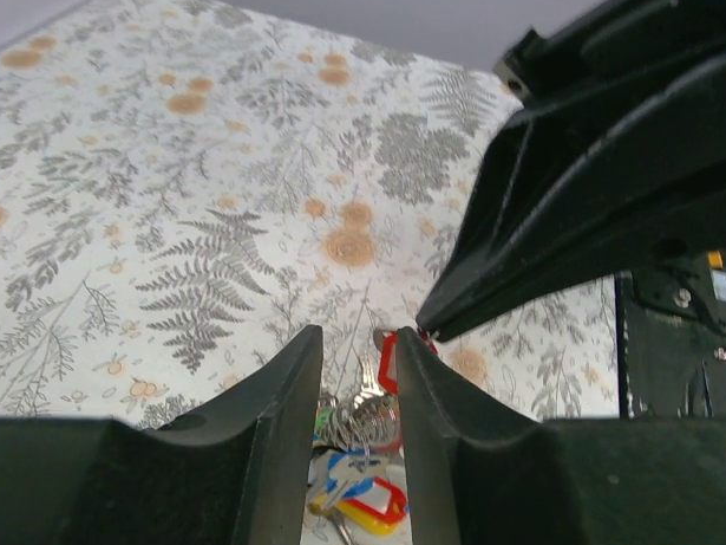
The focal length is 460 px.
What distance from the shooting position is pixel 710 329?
379 millimetres

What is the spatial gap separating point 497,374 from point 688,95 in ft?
0.894

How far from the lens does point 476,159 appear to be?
49.9 centimetres

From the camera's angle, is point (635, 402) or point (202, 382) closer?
point (202, 382)

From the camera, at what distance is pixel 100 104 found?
48.5 centimetres

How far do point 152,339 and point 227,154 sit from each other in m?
0.212

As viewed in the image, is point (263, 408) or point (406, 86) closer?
point (263, 408)

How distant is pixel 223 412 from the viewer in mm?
80

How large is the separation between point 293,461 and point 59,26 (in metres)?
0.696

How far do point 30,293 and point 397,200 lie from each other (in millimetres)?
311

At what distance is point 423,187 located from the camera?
0.460 m

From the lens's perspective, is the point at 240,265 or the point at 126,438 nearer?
the point at 126,438

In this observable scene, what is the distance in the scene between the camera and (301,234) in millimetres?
403

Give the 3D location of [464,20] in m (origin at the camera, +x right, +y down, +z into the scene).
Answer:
(0.140, -0.348, 0.630)

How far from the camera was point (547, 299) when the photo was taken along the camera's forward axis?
0.389 meters

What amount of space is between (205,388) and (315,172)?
0.238 meters

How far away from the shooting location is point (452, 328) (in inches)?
6.24

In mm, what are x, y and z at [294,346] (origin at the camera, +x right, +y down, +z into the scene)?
(-18, 20, 122)

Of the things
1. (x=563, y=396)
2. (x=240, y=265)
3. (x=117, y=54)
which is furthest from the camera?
(x=117, y=54)

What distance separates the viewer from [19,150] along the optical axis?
429 mm

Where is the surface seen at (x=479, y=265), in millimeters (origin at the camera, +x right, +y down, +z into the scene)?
(38, -2, 150)

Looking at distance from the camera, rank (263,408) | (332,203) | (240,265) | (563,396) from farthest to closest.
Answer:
1. (332,203)
2. (240,265)
3. (563,396)
4. (263,408)

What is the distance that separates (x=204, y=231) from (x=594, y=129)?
0.330 meters
